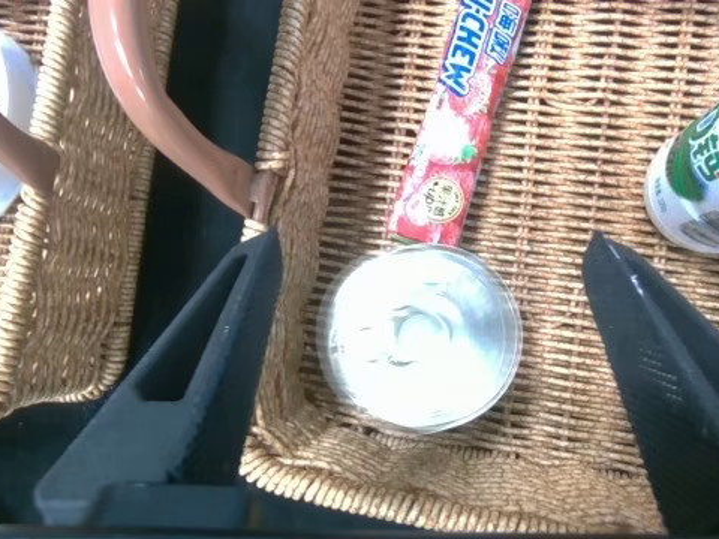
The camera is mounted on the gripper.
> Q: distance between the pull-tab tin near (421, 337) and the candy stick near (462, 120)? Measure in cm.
9.2 cm
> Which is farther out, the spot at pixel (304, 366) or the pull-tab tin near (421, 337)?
the spot at pixel (304, 366)
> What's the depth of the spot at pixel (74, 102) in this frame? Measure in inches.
7.5 in
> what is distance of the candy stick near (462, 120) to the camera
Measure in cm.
20.0 cm
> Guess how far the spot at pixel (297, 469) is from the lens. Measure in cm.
15.6 cm
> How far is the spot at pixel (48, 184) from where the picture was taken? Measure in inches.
7.1 in
